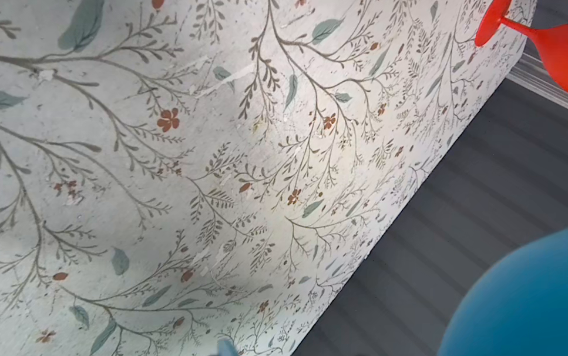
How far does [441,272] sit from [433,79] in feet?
1.271

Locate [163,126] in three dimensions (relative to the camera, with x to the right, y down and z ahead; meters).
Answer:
(-0.064, -0.026, 0.212)

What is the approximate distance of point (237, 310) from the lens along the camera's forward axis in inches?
16.75

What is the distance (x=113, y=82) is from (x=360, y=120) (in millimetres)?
257

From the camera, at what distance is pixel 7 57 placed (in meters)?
0.142

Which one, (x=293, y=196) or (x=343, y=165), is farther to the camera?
(x=343, y=165)

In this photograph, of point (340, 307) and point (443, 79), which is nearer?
point (443, 79)

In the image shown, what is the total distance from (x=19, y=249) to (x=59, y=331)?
78 millimetres

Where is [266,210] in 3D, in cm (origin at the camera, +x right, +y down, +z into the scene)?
(-1.5, 2.6, 34.8)

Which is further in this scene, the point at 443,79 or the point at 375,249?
the point at 375,249

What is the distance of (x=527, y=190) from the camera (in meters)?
0.718

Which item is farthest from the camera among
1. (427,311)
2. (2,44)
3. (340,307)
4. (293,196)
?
(340,307)

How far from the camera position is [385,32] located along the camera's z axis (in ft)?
1.057

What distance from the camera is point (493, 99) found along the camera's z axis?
0.788 meters

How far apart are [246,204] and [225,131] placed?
0.082m

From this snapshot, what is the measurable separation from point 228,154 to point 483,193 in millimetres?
629

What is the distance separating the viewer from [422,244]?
748 mm

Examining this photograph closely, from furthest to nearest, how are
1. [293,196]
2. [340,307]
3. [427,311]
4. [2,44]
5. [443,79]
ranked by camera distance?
[340,307], [427,311], [443,79], [293,196], [2,44]

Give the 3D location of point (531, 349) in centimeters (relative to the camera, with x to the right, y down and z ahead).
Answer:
(6.8, 4.3, 11.0)

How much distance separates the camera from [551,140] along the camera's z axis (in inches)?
28.74

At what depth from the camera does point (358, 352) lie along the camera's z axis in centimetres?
73.0

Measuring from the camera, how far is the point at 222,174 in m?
0.273

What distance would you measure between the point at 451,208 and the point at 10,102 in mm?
738
